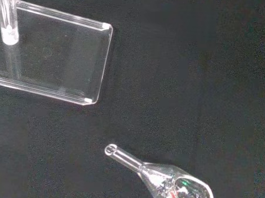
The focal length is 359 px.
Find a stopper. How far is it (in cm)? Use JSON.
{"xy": [168, 190], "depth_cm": 32.8}
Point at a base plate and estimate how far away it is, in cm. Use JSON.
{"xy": [38, 54], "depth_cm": 37.3}
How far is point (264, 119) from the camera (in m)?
0.39
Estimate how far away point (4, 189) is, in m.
0.31
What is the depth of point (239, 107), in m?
0.39
